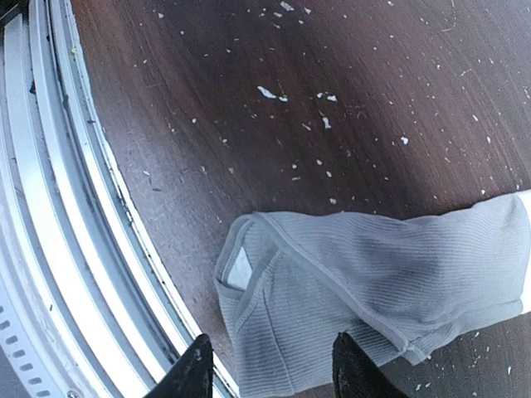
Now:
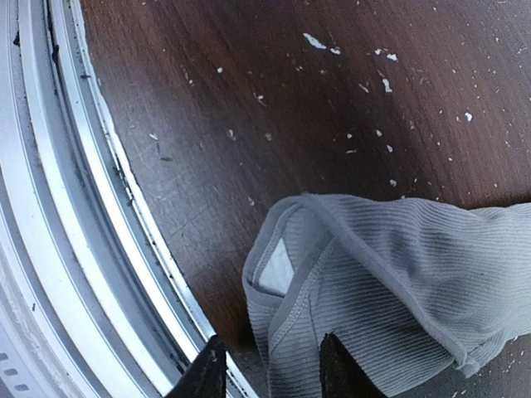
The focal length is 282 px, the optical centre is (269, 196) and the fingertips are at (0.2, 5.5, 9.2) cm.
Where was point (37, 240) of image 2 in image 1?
[56, 254]
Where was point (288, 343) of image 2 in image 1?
[249, 327]
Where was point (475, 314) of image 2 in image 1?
[412, 307]
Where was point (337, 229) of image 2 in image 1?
[278, 238]
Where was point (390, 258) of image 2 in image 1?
[323, 259]
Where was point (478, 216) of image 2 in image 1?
[410, 224]
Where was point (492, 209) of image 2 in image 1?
[425, 217]
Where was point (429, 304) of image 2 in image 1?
[364, 298]
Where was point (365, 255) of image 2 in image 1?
[301, 256]
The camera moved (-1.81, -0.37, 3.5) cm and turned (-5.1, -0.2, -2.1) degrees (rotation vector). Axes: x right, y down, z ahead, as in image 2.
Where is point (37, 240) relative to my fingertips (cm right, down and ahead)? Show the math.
In image 1: (56, 254)
Lens distortion: large, but it has little effect on this depth
Corrected for the turn = (56, 254) rotated by (5.1, 0.2, 2.1) degrees = (59, 220)
Shift in x = 59 - 37 = 22 px
Pixels from centre = 59 - 269 = -210 px
Depth = (focal length · move right - pixels from centre · move ahead) / shift = (282 · (-1.81) - (-210) · 3.5) / 22 = (-510.42 - (-735)) / 22 = 224.58 / 22 = 10.2 cm
Right of the camera ≈ -11.0 cm
Down from the camera ≈ 2.1 cm
From the fingertips = (right, down, depth) - fingertips = (-11.0, 2.1, 10.2) - (0.2, 5.5, 9.2) = (-11.2, -3.4, 1.0) cm
Would the fingertips close on that exact spot? no
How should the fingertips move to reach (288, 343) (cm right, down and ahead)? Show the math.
In image 1: (249, 327)
Lens distortion: large, but it has little effect on this depth
Corrected for the turn = (249, 327) rotated by (5.1, 0.2, 2.1) degrees = (247, 297)
Shift in y = 297 - 343 = -46 px
Pixels from centre = 297 - 196 = 101 px
Depth = (focal length · move down - pixels from centre · move ahead) / shift = (282 · (-0.37) - 101 · 3.5) / (-46) = (-104.34 - 353.5) / (-46) = -457.84 / (-46) = 10.0 cm
Right of the camera ≈ 0.7 cm
Down from the camera ≈ 5.7 cm
From the fingertips = (right, down, depth) - fingertips = (0.7, 5.7, 10.0) - (0.2, 5.5, 9.2) = (0.5, 0.2, 0.8) cm
Would the fingertips close on that exact spot? maybe
